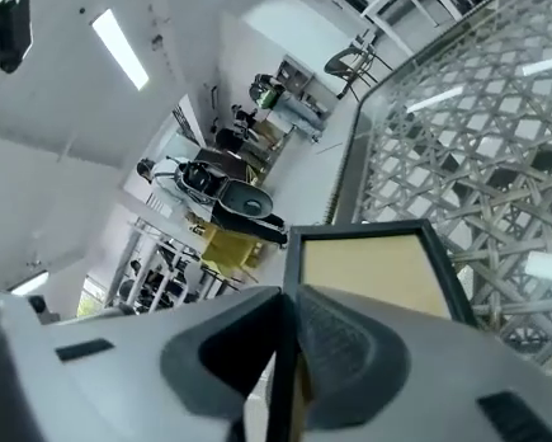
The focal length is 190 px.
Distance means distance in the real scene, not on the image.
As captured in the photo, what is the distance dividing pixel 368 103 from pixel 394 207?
1.002ft

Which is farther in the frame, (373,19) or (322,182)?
(322,182)

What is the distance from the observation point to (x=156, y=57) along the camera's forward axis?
201.3 cm

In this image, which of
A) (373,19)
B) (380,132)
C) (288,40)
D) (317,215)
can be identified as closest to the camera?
(380,132)

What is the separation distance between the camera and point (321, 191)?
1956 mm

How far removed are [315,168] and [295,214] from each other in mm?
688

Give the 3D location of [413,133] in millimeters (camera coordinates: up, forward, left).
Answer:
(114, 208, -188)

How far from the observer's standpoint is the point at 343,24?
2.65 m

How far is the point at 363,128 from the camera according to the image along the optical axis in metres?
0.33

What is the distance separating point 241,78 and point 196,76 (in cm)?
107.2

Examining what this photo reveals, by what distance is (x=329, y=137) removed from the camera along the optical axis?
8.281 ft

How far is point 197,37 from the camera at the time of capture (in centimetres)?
235.1

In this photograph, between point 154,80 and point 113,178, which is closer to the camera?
point 154,80

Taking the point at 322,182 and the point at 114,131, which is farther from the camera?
the point at 114,131

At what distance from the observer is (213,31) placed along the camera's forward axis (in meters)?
2.53

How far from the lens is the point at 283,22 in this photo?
7.821ft

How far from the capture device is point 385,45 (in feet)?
7.22

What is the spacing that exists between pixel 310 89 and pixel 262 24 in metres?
1.50

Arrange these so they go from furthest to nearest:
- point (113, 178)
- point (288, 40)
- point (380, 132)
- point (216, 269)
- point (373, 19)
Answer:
point (113, 178)
point (288, 40)
point (216, 269)
point (373, 19)
point (380, 132)

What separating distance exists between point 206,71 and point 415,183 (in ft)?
16.44

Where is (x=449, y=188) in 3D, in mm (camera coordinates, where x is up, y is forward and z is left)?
(25, 138, -162)

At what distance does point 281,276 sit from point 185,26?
3776mm

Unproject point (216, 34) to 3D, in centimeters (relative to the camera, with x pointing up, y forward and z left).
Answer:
(360.3, 268.3, 126.9)
